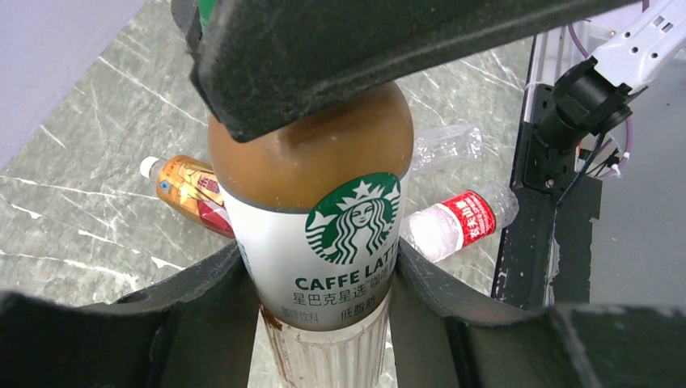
Estimate the camera's range to the point at x=650, y=250. A rough figure will do. Write numbers in words.
Forty-seven centimetres
What's the camera's distance to the latte bottle at x=307, y=154? A rough figure will do. Write numbers in words.
Seven centimetres
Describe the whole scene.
A Starbucks Caffe Latte bottle is held up close to the camera between black gripper fingers, with another dark piece crossing the top of the view. Behind it, other bottles lie on a grey surface with white marble-like veins, including one with an orange and yellow label and a clear one with a red label. Part of a white and black robot arm is visible at the upper right.
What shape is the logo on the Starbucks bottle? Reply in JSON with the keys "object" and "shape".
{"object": "Starbucks logo", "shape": "circle"}
From where this photo was taken, how far away is the point at x=78, y=141? A rough figure will do. Write numbers in words.
Fifty-two centimetres
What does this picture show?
It shows a robot gripper holding a Starbucks coffee bottle above a grey marble-patterned surface where other bottles are lying.
I wonder if the point at x=448, y=212 is further away from the camera than the point at x=290, y=137. (Y/N)
Y
